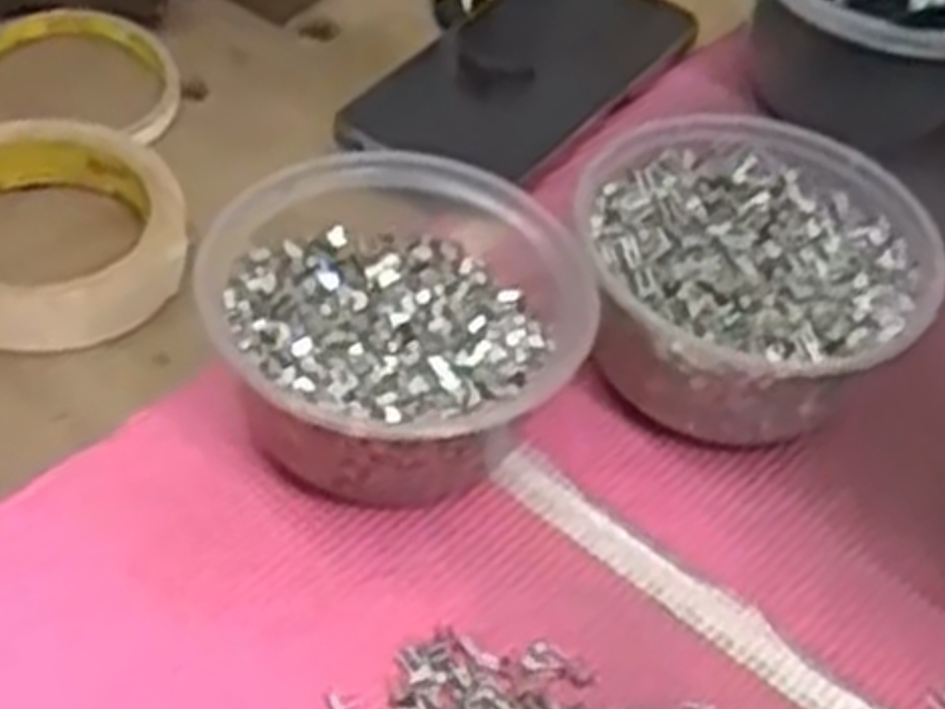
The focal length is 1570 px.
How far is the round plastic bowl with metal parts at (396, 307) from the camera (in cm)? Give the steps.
Edge pixels: (195, 304), (598, 304)
True size: about 12.5 cm
Size in pixels = 598 - 195 = 403 px
Depth = focal length * true size / size in pixels = 1570 * 12.5 / 403 = 48.7 cm
